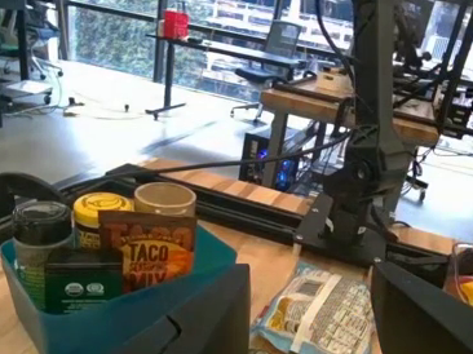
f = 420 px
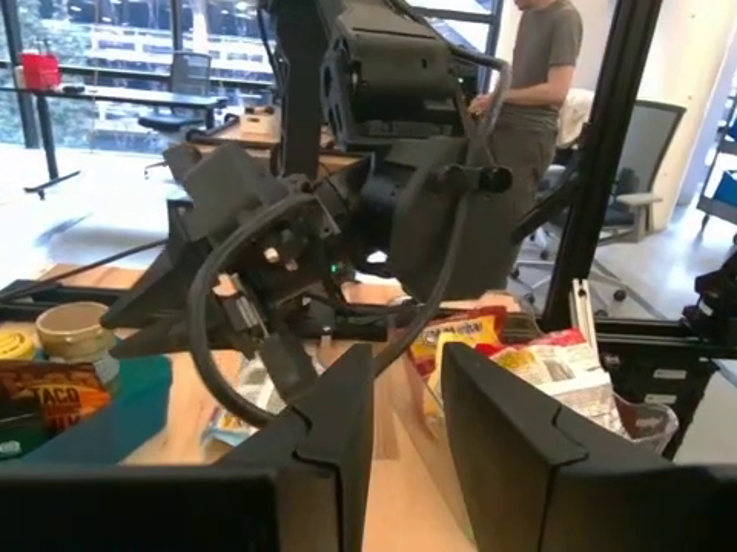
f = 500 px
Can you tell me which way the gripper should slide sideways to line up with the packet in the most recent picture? left
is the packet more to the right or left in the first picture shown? right
